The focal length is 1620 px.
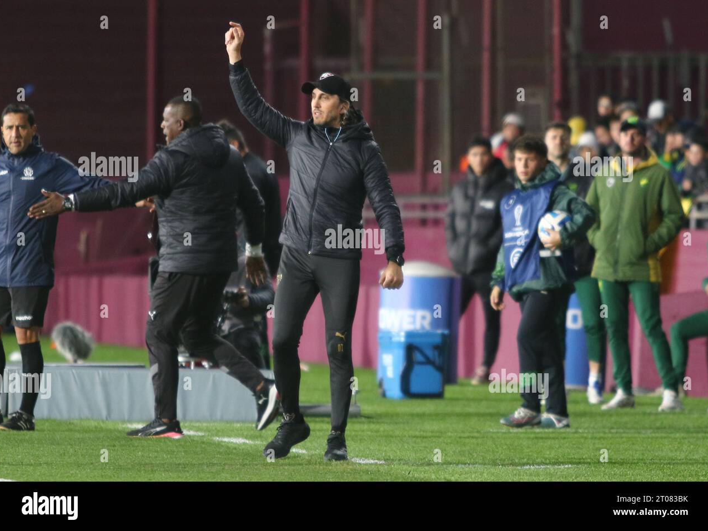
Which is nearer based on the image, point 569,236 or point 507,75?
point 569,236

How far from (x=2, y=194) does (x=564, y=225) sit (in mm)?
3768

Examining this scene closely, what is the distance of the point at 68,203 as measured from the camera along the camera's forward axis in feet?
29.8

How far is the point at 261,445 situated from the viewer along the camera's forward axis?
387 inches

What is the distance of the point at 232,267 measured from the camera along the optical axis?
10.1m

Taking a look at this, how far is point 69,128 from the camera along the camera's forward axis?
3603cm

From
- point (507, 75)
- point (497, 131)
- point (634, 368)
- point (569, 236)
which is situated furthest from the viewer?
point (507, 75)

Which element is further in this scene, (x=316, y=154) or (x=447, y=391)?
(x=447, y=391)

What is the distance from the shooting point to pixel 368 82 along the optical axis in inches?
1111

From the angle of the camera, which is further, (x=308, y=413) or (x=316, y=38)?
(x=316, y=38)

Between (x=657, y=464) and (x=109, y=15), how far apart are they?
93.9 ft

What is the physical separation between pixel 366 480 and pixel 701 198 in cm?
892

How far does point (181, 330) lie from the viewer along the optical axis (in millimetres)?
10219

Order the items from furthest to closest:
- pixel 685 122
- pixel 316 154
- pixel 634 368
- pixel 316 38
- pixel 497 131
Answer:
1. pixel 316 38
2. pixel 497 131
3. pixel 685 122
4. pixel 634 368
5. pixel 316 154

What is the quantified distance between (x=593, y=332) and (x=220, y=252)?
465 centimetres

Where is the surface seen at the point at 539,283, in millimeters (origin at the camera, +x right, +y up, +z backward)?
(1280, -125, -11202)

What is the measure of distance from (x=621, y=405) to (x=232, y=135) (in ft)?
12.5

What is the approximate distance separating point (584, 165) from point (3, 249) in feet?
18.7

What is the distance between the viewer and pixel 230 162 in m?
10.2

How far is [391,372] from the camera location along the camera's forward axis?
14.1 metres

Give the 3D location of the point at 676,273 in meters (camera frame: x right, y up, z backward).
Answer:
(3.24, -0.08, -16.31)

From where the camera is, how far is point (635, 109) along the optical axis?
17.3 meters

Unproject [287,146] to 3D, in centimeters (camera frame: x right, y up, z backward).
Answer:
(-37, 67, -911)
